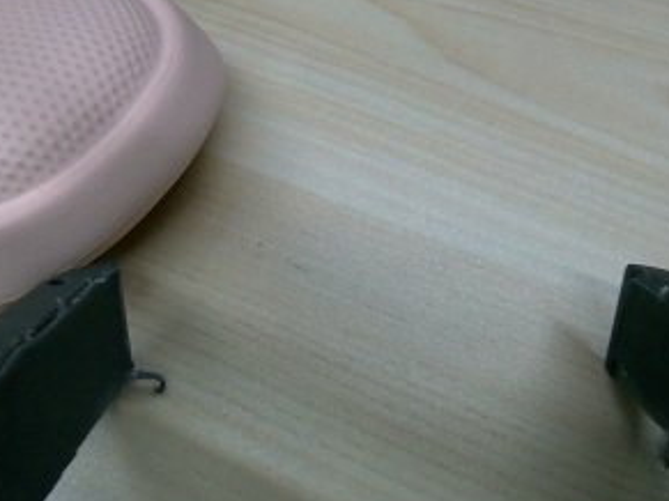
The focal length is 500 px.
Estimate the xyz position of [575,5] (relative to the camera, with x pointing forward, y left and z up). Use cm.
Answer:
(14.3, -6.9, 7.0)

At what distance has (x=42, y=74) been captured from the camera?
8.2 centimetres

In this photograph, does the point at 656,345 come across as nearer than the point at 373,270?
Yes

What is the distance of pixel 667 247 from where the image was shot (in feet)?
0.355

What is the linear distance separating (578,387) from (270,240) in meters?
0.067

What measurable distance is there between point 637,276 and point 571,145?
0.052 meters

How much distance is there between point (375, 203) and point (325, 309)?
0.027 m

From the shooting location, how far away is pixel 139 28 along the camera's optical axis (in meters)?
0.093

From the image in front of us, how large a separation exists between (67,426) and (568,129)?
0.121 m

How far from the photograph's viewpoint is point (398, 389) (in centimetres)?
9.4

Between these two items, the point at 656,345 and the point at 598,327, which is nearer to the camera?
the point at 656,345

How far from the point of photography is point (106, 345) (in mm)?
74

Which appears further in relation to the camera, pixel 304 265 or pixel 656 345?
pixel 304 265

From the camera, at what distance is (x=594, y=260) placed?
10.6cm

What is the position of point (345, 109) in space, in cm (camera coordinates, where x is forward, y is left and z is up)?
(12.4, -0.3, 3.5)

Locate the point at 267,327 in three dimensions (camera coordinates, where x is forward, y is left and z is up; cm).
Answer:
(9.9, 1.3, -1.5)

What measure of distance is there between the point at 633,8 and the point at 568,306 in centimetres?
9.7

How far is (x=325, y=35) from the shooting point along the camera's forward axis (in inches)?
5.34

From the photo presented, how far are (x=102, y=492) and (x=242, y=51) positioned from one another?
10.7 cm

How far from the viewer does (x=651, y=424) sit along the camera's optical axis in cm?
9.2

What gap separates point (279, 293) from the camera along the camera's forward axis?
102 millimetres
